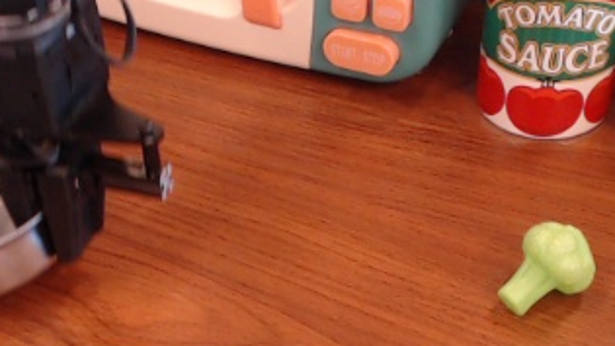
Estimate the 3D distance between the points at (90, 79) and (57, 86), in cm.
2.5
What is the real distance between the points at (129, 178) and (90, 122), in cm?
2.6
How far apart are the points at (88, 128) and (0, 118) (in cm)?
3.5
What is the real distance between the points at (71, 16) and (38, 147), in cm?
5.7
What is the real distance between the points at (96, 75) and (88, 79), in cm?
0.6
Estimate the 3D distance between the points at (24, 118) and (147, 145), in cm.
4.7
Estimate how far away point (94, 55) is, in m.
0.460
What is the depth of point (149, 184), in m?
0.454
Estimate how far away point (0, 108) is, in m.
0.447
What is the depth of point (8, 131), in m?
0.452
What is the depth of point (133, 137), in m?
0.439
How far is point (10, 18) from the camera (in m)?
0.416
